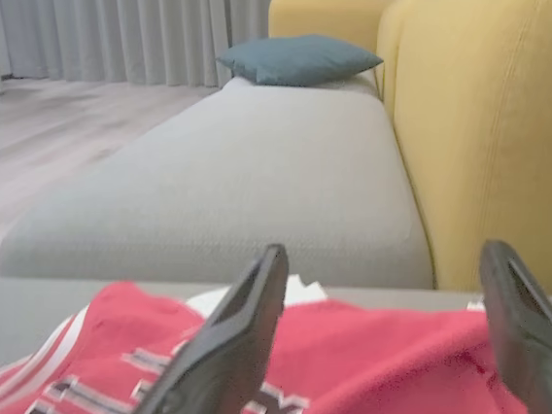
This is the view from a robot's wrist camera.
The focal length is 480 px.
**What is the depth value of point (x=265, y=108)?**
1.22 m

**farther from camera: point (x=331, y=121) or point (x=331, y=73)?**
point (x=331, y=73)

**Where along the depth axis is point (x=371, y=201), counting from the camera?**
0.69 m

**camera to point (x=336, y=4) distance pls**
2.66 m

**Which has more distance from the camera: point (x=217, y=162) or point (x=244, y=11)?**
point (x=244, y=11)

**Between point (x=217, y=162) and point (x=331, y=121), what's the distance?**
0.41 m

